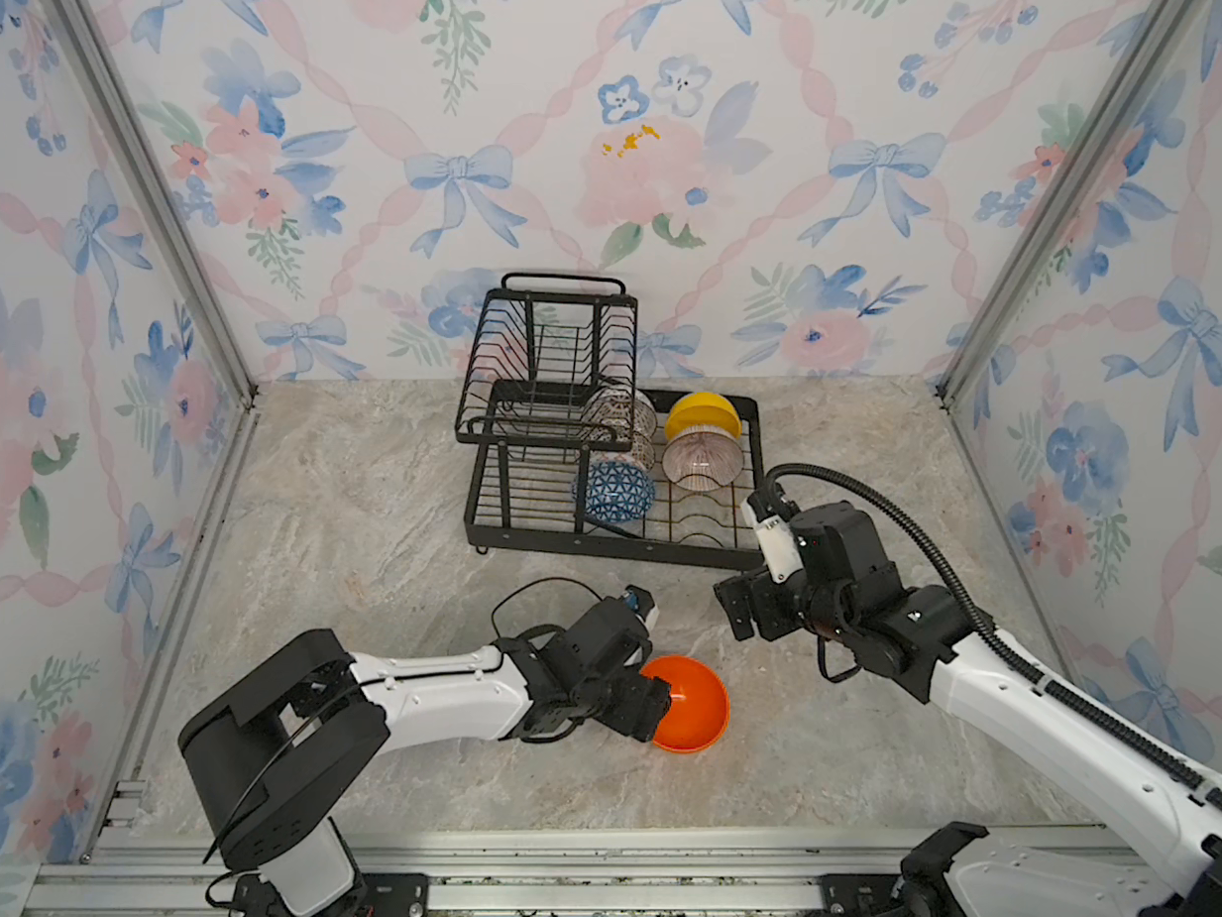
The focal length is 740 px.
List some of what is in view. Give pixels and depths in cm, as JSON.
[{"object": "blue patterned bowl", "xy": [619, 493], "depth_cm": 105.7}, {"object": "orange dotted patterned bowl", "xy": [631, 442], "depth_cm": 84.3}, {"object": "yellow bowl", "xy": [698, 408], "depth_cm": 107.3}, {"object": "pink patterned bowl", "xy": [703, 458], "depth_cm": 109.8}, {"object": "white red patterned bowl", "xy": [628, 421], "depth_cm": 84.6}, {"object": "black wire dish rack", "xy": [570, 456], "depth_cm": 88.8}]
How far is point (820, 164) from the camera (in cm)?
97.3
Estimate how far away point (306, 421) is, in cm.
118.6
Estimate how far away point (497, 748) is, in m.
0.863
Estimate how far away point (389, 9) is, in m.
0.832
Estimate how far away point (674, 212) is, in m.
1.030
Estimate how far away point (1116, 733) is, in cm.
47.4
